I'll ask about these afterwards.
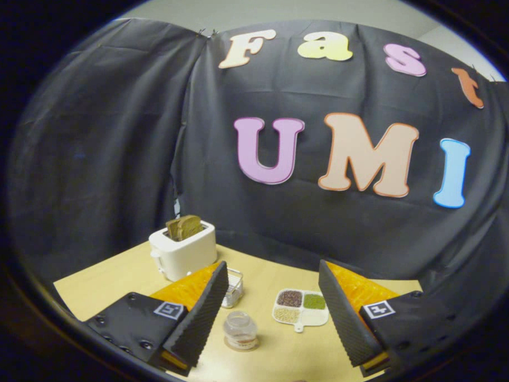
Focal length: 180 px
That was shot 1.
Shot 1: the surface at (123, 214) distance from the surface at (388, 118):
50 in
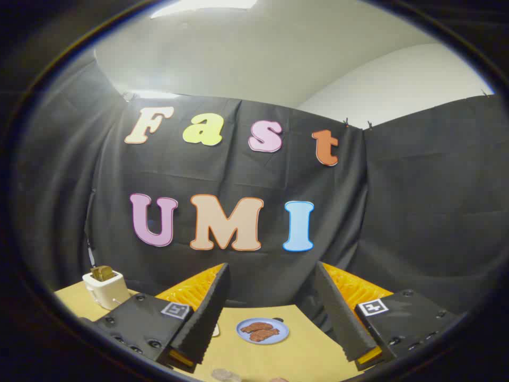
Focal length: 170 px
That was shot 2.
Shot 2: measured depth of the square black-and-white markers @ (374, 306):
2 in
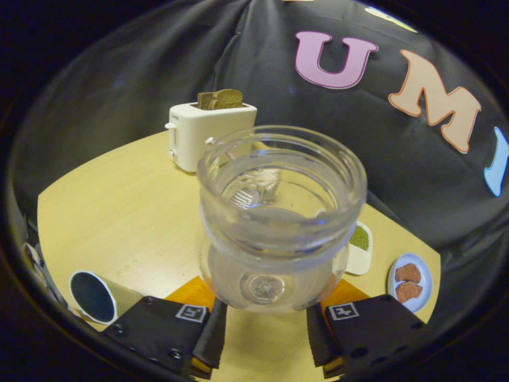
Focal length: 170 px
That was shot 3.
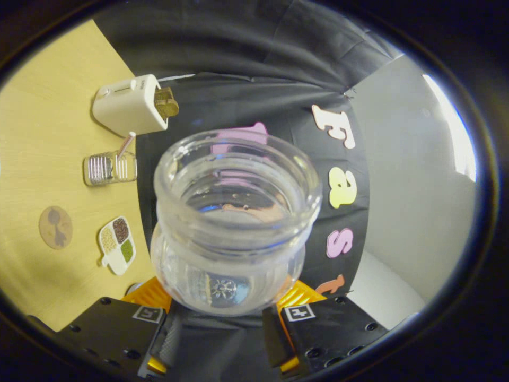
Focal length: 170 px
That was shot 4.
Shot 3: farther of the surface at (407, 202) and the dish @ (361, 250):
The surface at (407, 202)
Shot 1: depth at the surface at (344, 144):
22 in
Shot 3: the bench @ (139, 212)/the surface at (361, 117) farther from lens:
The surface at (361, 117)
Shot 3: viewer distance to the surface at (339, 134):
21 in
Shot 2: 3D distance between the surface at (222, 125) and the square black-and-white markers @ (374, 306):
43 in
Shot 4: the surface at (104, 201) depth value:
12 in
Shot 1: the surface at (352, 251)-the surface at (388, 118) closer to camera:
The surface at (388, 118)
